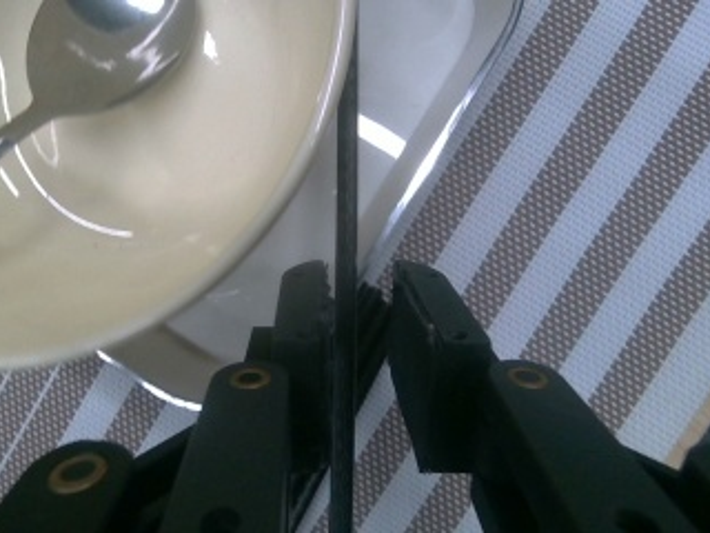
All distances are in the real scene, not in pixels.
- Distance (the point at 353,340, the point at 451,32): 3.6 in
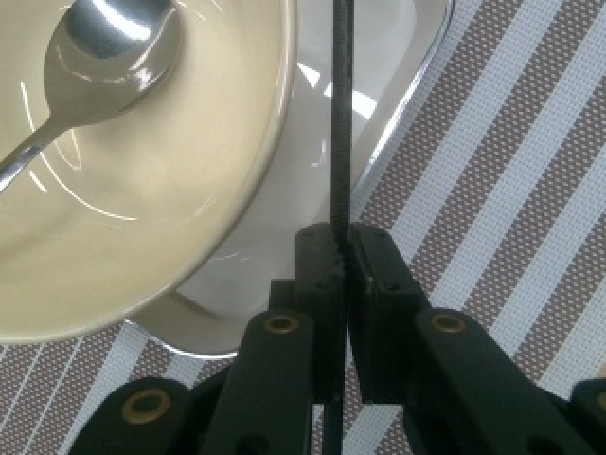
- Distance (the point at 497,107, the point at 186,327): 5.0 in
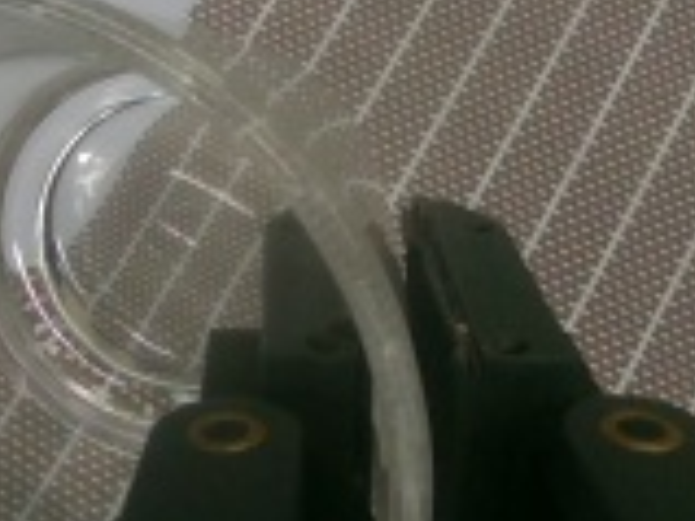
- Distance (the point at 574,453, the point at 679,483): 0.3 in
